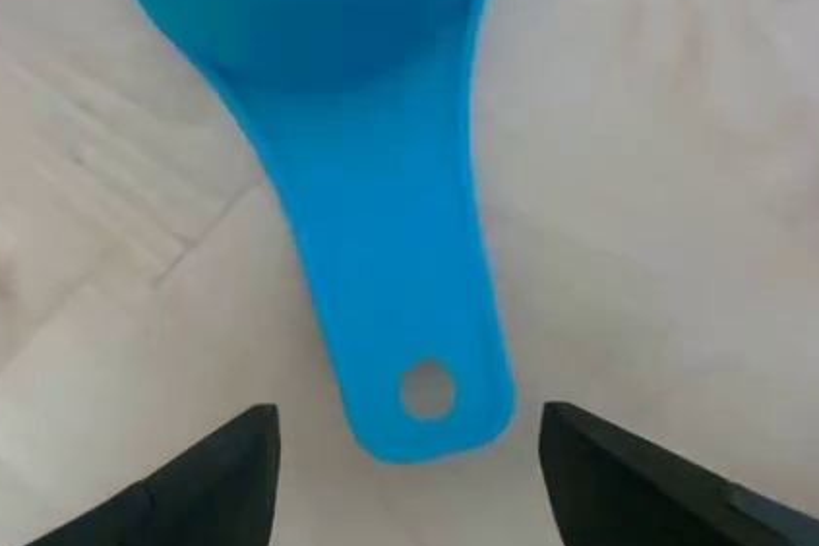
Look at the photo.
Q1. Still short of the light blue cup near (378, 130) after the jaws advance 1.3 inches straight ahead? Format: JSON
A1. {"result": false}

